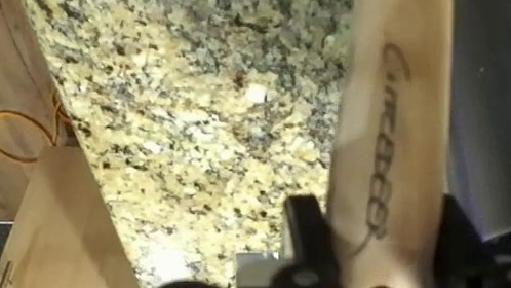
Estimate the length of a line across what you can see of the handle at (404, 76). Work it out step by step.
Real span ≈ 1.9 cm
Edges: (350, 72), (449, 81)
Apparent span = √((449 − 350)² + (81 − 72)²) = 99 px
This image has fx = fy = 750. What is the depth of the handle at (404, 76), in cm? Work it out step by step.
Depth = focal length × real span ÷ apparent span = 750 × 1.9 ÷ 99 = 14.4 cm
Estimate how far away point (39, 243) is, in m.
1.630
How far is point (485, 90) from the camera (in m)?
0.300
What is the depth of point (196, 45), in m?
0.449
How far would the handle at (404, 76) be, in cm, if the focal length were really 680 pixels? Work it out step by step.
Depth = focal length × real span ÷ apparent span = 680 × 1.9 ÷ 99 = 13.1 cm
